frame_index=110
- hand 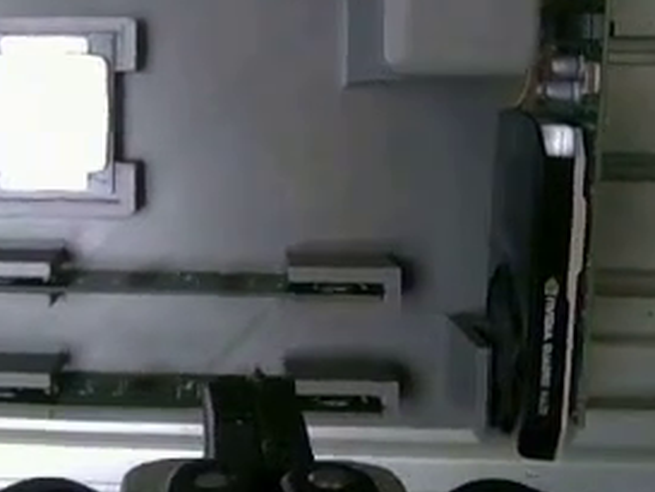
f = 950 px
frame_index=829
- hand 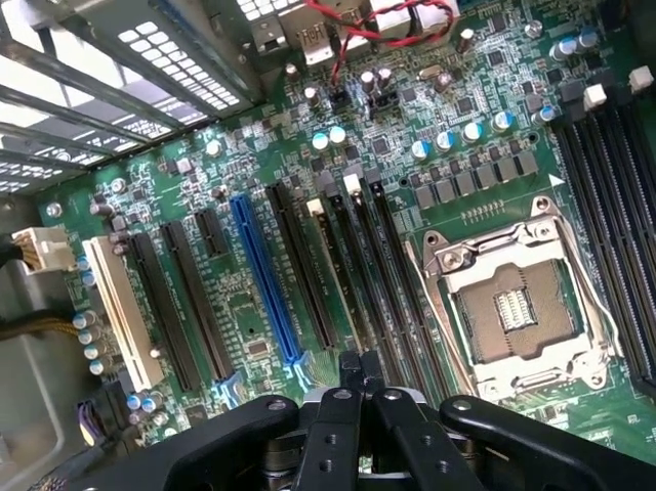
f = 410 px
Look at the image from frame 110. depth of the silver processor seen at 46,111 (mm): 290
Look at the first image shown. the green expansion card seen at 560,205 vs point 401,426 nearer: green expansion card seen at 560,205
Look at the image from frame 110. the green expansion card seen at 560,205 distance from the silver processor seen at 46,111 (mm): 155
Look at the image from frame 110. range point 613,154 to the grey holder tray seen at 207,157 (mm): 137
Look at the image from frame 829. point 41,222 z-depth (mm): 230
